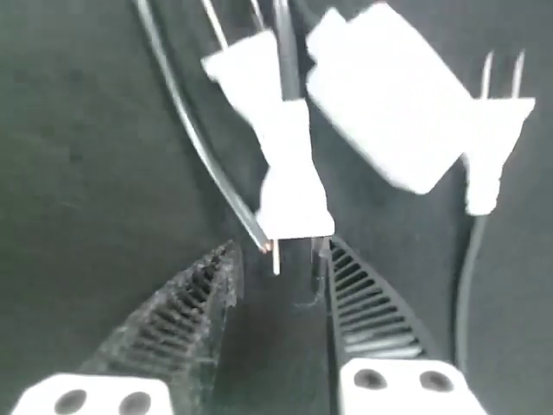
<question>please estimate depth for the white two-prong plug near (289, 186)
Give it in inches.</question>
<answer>4.7 inches.</answer>
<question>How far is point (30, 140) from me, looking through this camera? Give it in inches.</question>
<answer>4.2 inches.</answer>
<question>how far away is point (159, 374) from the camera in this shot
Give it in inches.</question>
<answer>3.2 inches.</answer>
